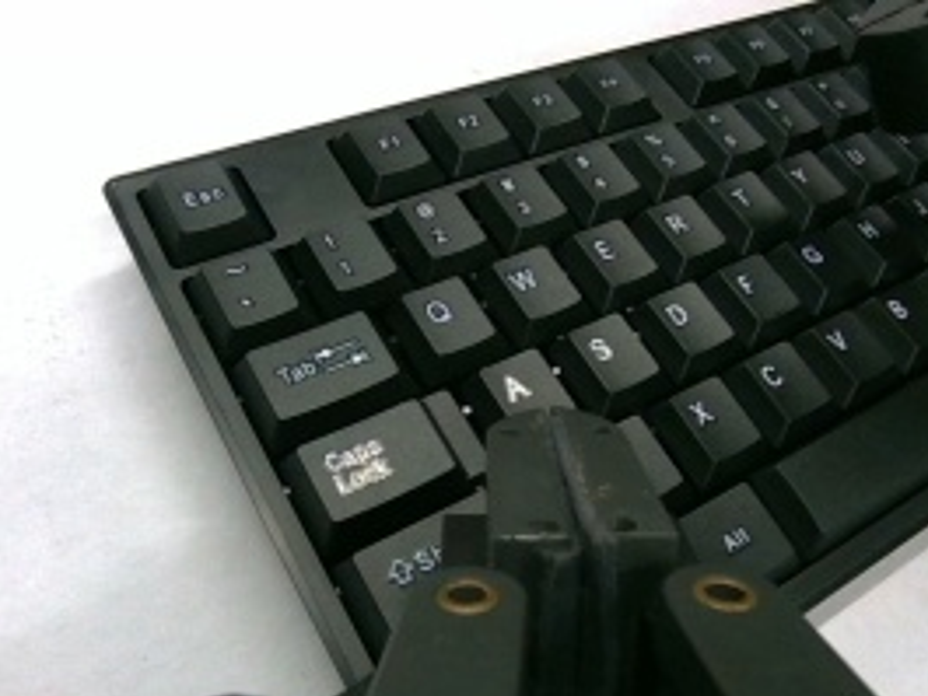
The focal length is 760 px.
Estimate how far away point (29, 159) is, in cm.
16.2
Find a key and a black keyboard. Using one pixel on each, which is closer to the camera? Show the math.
Key: at (323, 375), depth ≈ 12.5 cm
Black keyboard: at (628, 236), depth ≈ 15.2 cm
Compare the depths: 12.5 < 15.2
Answer: key
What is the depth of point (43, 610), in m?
0.119
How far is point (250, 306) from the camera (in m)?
0.128
